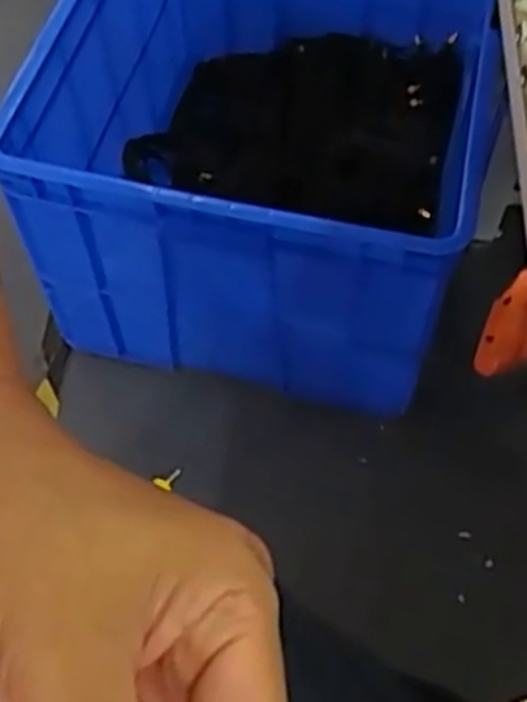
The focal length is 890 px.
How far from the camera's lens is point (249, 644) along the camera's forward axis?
221 millimetres

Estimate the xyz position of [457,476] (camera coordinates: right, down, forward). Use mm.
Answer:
(233, 147, 1107)

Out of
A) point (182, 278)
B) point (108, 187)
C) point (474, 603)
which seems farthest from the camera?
point (474, 603)

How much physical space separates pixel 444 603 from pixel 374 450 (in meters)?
0.191

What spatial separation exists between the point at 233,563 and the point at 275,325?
773 mm

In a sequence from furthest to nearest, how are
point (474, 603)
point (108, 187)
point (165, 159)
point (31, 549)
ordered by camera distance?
point (165, 159) → point (474, 603) → point (108, 187) → point (31, 549)

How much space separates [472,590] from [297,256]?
18.23 inches

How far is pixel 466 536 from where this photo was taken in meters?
1.092

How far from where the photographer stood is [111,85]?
1.203 meters

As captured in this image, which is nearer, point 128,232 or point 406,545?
point 128,232

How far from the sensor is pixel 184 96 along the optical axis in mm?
1337

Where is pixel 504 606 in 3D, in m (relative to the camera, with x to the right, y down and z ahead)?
(0.272, 0.283, 1.061)

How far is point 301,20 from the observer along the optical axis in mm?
1333

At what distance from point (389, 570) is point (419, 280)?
41.5 cm

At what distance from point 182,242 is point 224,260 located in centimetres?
4.7

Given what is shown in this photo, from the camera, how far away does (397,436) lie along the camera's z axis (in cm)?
113.9

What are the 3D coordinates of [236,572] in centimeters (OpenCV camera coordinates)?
(-0.7, 5.3, 22.8)

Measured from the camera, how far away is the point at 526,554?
106.1 cm

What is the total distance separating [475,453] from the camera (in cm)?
110.0

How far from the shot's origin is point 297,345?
1.019 m

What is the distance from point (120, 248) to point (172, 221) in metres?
0.092

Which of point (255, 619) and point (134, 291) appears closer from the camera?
point (255, 619)
